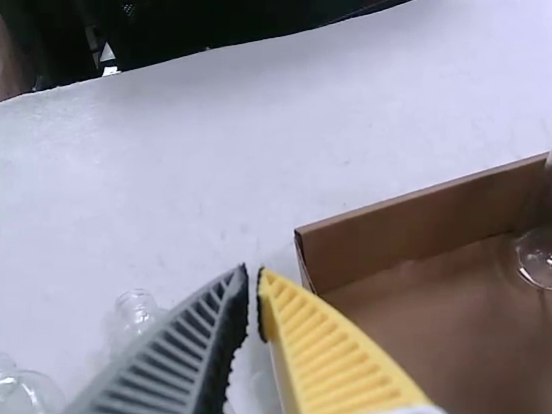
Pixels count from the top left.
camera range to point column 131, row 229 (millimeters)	283
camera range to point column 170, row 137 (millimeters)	343
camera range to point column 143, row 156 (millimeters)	331
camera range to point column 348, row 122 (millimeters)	336
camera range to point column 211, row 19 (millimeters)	486
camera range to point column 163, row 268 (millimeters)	260
